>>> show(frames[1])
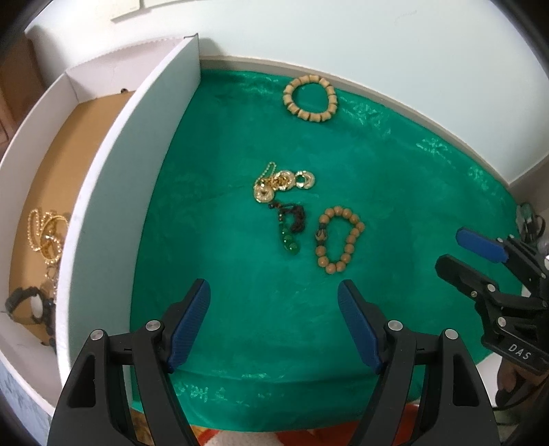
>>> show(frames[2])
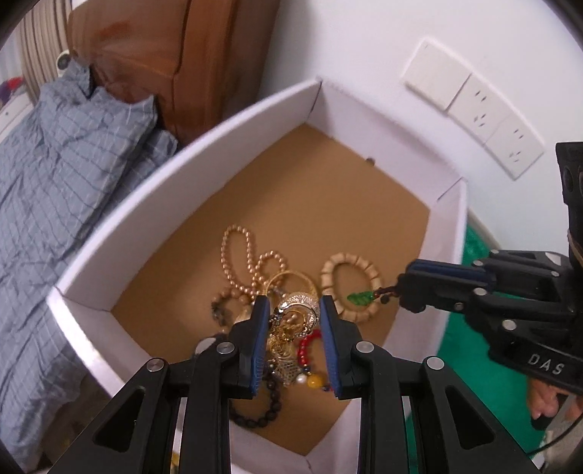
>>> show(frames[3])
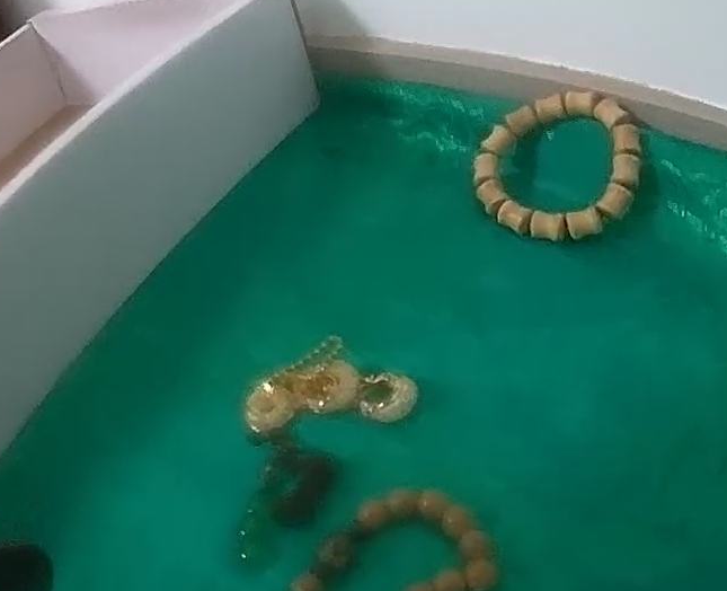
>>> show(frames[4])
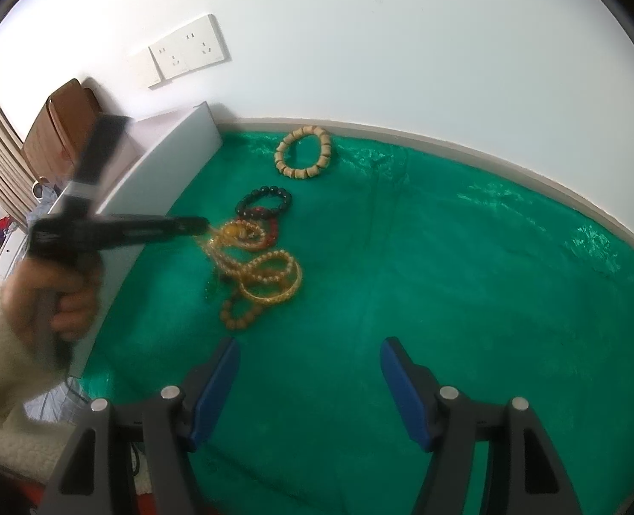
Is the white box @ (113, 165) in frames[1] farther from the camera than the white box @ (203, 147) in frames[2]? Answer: no
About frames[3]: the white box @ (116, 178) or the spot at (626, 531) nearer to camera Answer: the spot at (626, 531)
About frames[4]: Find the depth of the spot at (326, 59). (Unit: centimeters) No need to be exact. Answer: 27 cm
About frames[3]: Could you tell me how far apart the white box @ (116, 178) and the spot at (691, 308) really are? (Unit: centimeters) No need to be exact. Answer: 30 cm
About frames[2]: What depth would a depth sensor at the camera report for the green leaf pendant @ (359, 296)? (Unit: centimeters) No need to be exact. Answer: 28 cm
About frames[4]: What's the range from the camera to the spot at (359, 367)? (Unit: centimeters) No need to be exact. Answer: 22 cm
